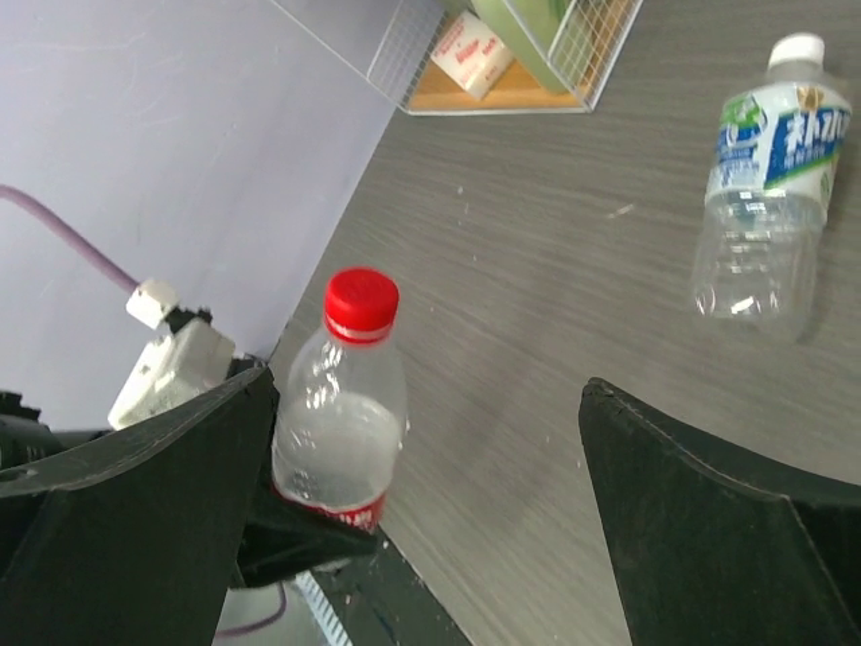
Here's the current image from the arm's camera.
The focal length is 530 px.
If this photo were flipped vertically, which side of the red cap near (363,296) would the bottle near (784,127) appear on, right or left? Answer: right
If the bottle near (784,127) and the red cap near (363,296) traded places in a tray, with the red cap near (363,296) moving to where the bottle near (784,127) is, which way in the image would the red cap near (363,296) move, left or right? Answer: right
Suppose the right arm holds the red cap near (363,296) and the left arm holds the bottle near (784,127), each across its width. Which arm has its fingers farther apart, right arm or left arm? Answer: left arm
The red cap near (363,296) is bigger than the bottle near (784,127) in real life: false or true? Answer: false
